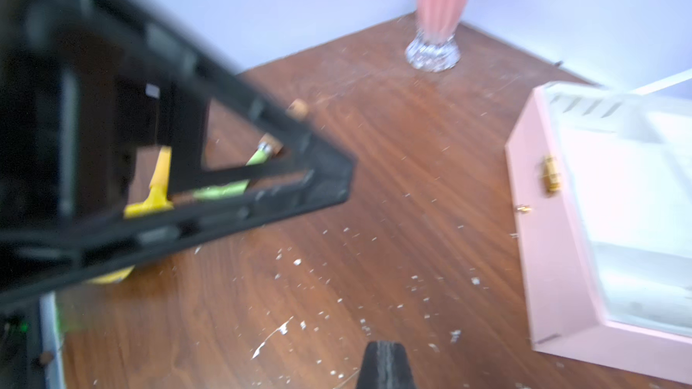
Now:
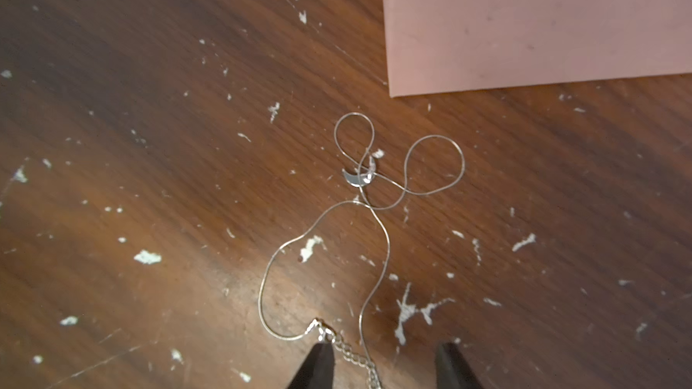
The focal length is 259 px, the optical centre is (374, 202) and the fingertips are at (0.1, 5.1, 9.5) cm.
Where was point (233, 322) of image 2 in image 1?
out of view
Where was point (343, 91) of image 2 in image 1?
[500, 334]
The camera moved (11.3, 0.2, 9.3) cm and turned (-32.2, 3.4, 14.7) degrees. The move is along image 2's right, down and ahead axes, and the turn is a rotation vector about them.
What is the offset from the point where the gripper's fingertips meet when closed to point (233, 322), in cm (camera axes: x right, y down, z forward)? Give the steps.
Same point in image 1: out of view, so can't triangulate
Depth ≈ 13.0 cm
Right of the camera ≈ -7.1 cm
Down from the camera ≈ 5.6 cm
Offset = (right, down, depth) - fingertips = (-7.1, 5.6, 13.0) - (0.1, 5.1, 9.5) = (-7.2, 0.5, 3.5) cm
Between the fingers? no
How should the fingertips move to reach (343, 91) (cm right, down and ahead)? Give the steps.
Same point in image 1: (500, 334)
Lens distortion: small
Corrected for the turn = (500, 334) rotated by (32.2, -3.4, -14.7) degrees = (481, 149)
Disparity in x = 481 - 343 = 138 px
Pixels from centre = 481 - 374 = 107 px
Depth = (focal length * move right - pixels from centre * move ahead) / disparity = (259 * 11.3 - 107 * 9.3) / 138 = (2926.7 - 995.1) / 138 = 1931.6 / 138 = 14.0 cm
Right of the camera ≈ -1.7 cm
Down from the camera ≈ -5.7 cm
Offset = (right, down, depth) - fingertips = (-1.7, -5.7, 14.0) - (0.1, 5.1, 9.5) = (-1.8, -10.8, 4.5) cm
Between the fingers? no
